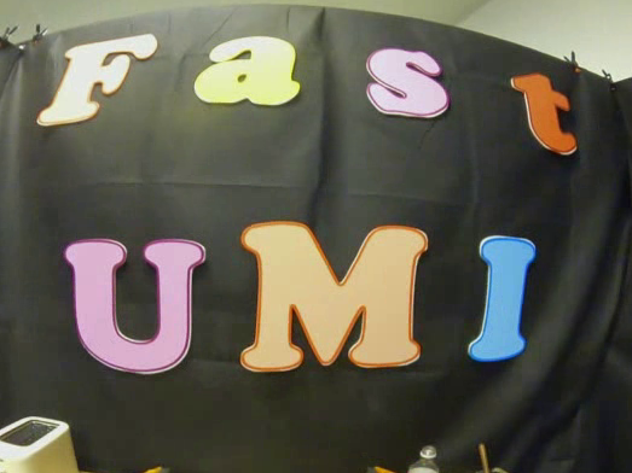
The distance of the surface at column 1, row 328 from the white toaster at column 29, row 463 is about 37.8 centimeters.
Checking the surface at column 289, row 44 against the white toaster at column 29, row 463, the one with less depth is the white toaster at column 29, row 463.
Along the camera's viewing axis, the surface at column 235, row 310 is 69.6 centimeters out.
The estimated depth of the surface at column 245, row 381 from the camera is 67.3 centimeters.
